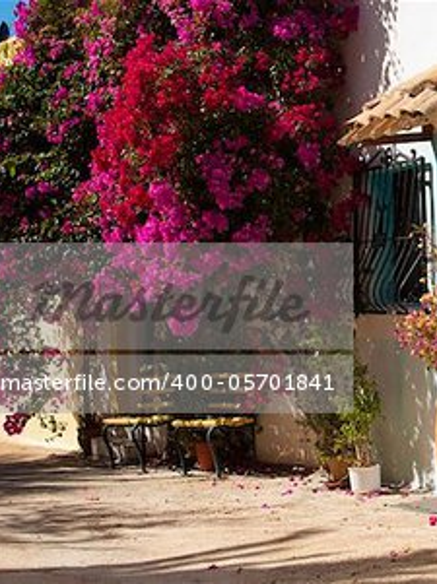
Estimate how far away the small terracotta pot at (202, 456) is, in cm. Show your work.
Endpoints: (201, 441), (206, 471)
True span ≈ 31.1 cm
Span in pixels = √((206 - 201)² + (471 - 441)²) = 30 px
Focal length ≈ 1380 px
Depth = focal length × true span / span in pixels = 1380 × 31.1 / 30 = 1430.6 cm
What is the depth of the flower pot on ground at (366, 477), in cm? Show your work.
Endpoints: (348, 478), (381, 478)
True span ≈ 28.1 cm
Span in pixels = 381 - 348 = 33 px
Depth = focal length × true span / span in pixels = 1380 × 28.1 / 33 = 1175.1 cm
